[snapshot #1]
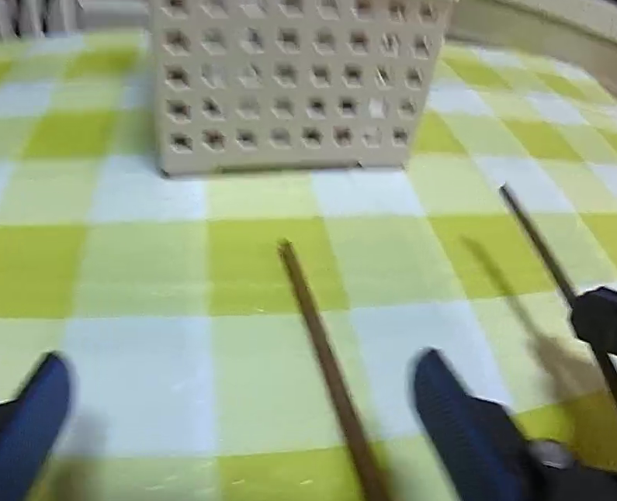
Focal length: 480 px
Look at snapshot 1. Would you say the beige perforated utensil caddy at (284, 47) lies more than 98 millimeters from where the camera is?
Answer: Yes.
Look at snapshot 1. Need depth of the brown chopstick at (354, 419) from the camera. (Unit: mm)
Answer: 159 millimeters.
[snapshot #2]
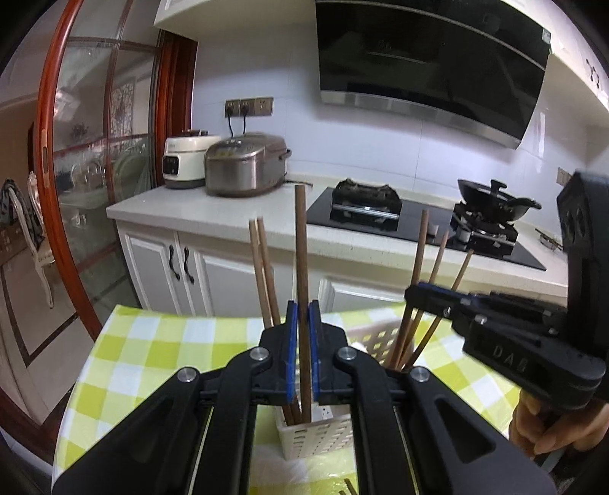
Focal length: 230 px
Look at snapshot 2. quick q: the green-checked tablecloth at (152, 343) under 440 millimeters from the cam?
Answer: Yes.
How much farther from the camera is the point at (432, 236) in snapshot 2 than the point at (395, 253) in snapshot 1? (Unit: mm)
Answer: 326 millimeters.
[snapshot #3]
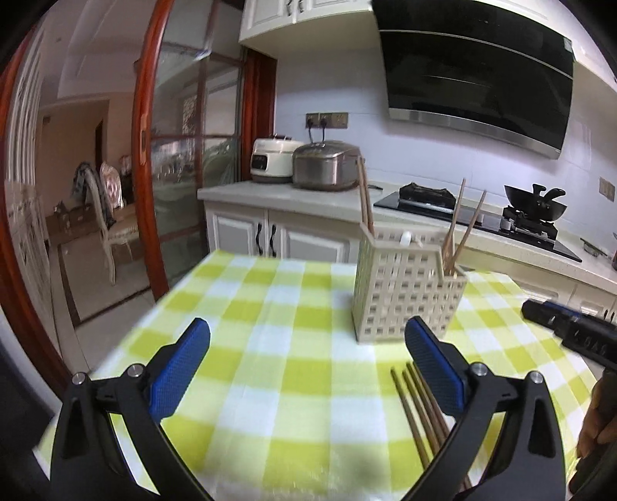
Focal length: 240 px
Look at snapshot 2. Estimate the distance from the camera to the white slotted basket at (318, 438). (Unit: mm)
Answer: 146 millimeters.
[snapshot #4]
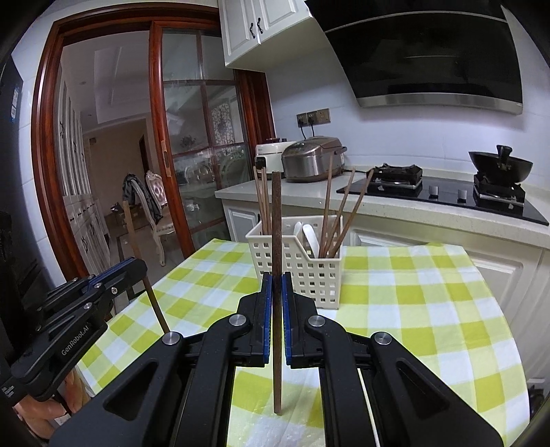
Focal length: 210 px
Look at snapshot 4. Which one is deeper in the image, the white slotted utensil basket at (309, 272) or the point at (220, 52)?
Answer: The point at (220, 52).
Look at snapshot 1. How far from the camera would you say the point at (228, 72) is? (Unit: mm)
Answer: 206 millimeters.
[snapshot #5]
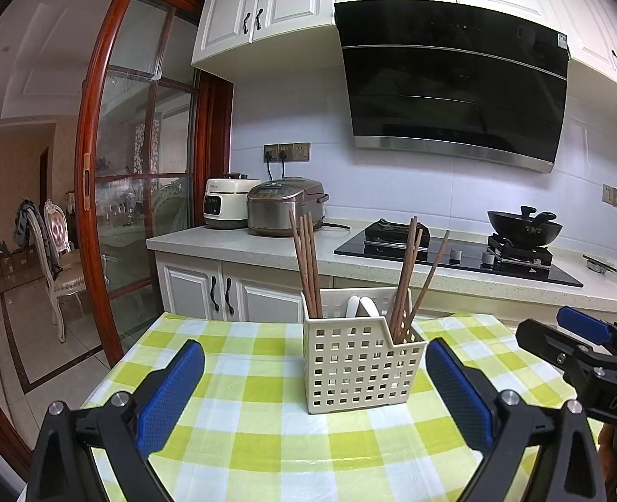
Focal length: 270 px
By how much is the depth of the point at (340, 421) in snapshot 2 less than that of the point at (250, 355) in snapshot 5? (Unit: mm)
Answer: 301 millimeters.
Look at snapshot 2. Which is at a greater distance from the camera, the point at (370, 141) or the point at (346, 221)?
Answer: The point at (370, 141).
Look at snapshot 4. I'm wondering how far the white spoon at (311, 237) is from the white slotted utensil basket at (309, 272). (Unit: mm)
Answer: 65 millimeters.
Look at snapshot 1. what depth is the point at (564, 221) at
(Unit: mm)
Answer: 262 millimeters.
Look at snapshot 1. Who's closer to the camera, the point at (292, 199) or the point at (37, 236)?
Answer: The point at (37, 236).
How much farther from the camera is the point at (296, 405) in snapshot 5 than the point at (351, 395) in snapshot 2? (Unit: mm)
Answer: 253 millimeters.
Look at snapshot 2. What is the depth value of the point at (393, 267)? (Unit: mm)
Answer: 483 millimeters.
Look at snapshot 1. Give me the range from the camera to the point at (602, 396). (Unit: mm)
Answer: 176 millimeters.
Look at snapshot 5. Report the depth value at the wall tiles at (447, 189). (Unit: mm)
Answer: 1044 millimeters.
